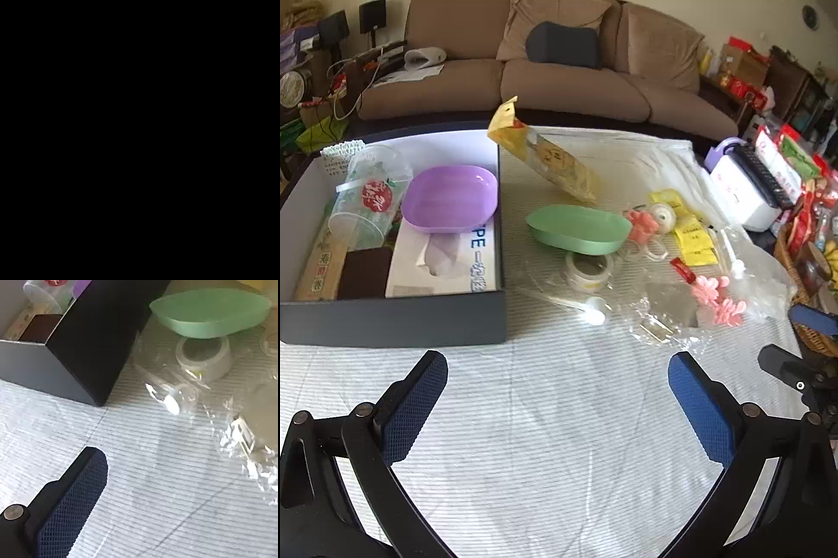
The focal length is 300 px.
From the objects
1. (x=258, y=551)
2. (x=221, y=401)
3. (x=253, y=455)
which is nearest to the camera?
(x=258, y=551)

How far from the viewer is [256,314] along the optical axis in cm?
27.6

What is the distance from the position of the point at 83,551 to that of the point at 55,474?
0.098 meters

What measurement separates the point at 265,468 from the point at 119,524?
151mm

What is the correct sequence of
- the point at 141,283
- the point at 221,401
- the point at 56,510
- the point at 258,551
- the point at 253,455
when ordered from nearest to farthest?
the point at 56,510 < the point at 258,551 < the point at 253,455 < the point at 221,401 < the point at 141,283

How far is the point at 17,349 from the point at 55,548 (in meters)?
0.281

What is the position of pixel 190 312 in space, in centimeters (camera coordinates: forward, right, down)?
(28.6, 5.0, -10.8)

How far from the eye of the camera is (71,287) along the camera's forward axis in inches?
16.90

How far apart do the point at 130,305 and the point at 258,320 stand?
0.161 meters

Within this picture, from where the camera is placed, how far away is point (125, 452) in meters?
0.320

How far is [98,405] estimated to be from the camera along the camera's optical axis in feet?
1.175

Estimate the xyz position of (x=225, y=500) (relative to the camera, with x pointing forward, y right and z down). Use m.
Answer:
(0.254, 0.073, 0.075)

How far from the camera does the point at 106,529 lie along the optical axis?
11.43 inches

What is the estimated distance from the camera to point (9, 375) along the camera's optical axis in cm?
43.4

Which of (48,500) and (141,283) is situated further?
(141,283)

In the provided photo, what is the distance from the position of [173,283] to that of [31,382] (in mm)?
257

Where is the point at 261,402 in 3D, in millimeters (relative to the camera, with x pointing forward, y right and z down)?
(276, 120, -15)

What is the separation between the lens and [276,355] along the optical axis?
29.2 centimetres

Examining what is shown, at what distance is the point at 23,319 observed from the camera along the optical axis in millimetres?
529

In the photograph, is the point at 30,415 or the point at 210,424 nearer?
the point at 210,424

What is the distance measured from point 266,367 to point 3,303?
498 millimetres

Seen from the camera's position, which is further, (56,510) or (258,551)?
(258,551)

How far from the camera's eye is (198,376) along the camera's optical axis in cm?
30.8
